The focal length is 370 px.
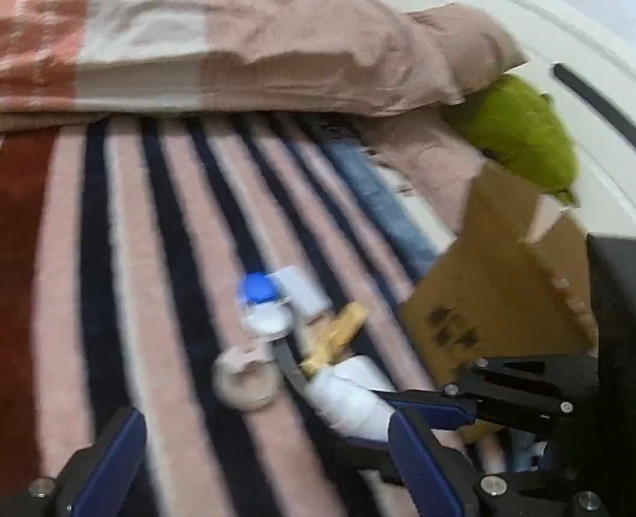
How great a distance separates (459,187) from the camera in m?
0.57

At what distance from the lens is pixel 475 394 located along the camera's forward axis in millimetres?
177

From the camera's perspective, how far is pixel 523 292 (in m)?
0.24

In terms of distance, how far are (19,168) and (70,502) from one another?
373 mm

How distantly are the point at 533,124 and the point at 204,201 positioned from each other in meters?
0.69

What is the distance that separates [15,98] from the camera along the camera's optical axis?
0.942ft

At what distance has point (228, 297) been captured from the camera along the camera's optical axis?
28.9 cm

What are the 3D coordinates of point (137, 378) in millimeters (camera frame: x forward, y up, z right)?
(205, -75, -114)

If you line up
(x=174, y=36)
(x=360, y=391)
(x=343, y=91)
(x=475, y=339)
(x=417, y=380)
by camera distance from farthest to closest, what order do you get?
(x=343, y=91)
(x=174, y=36)
(x=417, y=380)
(x=475, y=339)
(x=360, y=391)

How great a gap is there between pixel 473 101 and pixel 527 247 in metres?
0.63

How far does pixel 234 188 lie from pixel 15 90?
296mm

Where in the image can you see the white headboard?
(601, 84)

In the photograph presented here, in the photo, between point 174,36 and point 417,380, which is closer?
point 417,380

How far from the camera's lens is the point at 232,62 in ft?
1.43

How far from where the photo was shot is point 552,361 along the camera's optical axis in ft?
0.57

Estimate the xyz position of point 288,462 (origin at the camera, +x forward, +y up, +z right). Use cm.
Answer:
(21.2, -13.0, -1.6)

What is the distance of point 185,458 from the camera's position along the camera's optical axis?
0.604 feet

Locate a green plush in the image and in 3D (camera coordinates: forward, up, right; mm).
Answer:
(523, 126), at (660, 288, 437)

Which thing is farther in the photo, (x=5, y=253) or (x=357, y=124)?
(x=357, y=124)

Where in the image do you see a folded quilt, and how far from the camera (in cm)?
(125, 30), 35.1 cm
